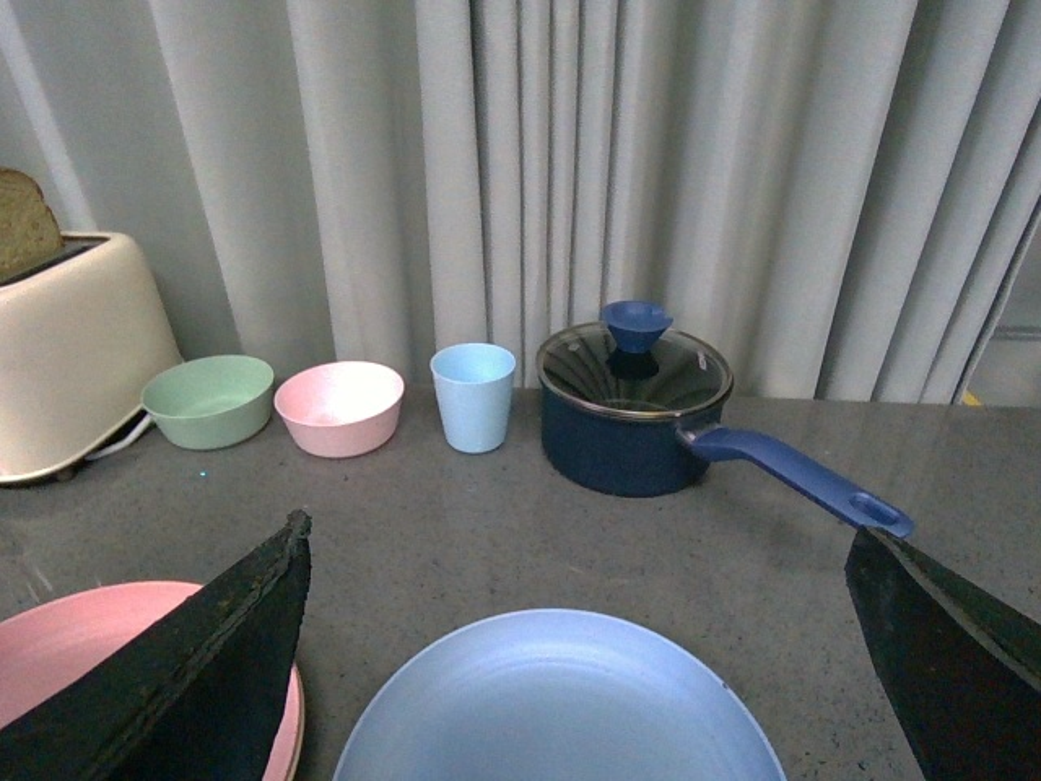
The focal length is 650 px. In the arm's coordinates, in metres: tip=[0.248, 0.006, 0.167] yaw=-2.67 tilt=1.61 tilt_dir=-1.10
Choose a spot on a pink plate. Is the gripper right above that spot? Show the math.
Pink plate: at (56, 641)
Going straight down, the gripper lands: below the image
Offset right in the image ≈ -0.291 m
Offset up in the image ≈ 0.190 m
Image right, in the arm's axes = (cos(yaw), sin(yaw)) = (cos(-2.67), sin(-2.67)) = (-0.891, -0.454)
Image up, in the arm's axes = (-sin(yaw), cos(yaw)) = (0.454, -0.891)
Move = offset right × image right + offset up × image up = -0.291 × (-0.891, -0.454) + 0.190 × (0.454, -0.891) = (0.346, -0.037) m
Target = tip + move = (0.248, 0.006) + (0.346, -0.037) = (0.594, -0.031) m
Length of the move = √(0.346² + (-0.037)²) = 0.348 m
Lined up (within 0.02 m)? 0.348 ≥ 0.02, so no
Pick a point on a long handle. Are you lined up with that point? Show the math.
Long handle: at (718, 443)
Going straight down, the gripper lands: below the image
Offset right in the image ≈ 0.127 m
Offset up in the image ≈ 0.318 m
Image right, in the arm's axes = (cos(yaw), sin(yaw)) = (cos(-2.67), sin(-2.67)) = (-0.891, -0.454)
Image up, in the arm's axes = (-sin(yaw), cos(yaw)) = (0.454, -0.891)
Move = offset right × image right + offset up × image up = 0.127 × (-0.891, -0.454) + 0.318 × (0.454, -0.891) = (0.031, -0.341) m
Target = tip + move = (0.248, 0.006) + (0.031, -0.341) = (0.279, -0.335) m
Length of the move = √(0.031² + (-0.341)²) = 0.342 m
Lined up (within 0.02 m)? 0.342 ≥ 0.02, so no
